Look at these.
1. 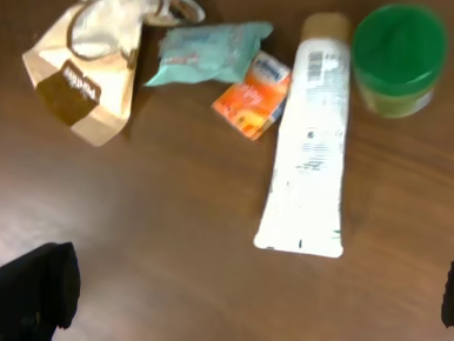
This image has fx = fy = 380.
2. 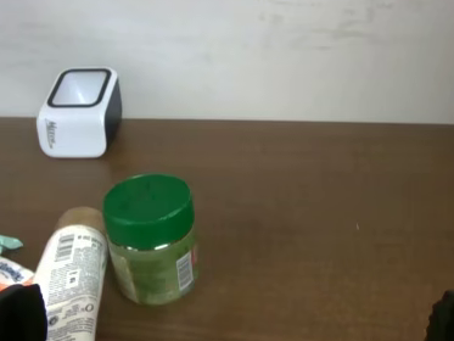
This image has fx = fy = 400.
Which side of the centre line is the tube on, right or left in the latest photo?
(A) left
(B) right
(A) left

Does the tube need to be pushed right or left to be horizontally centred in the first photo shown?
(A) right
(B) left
(B) left

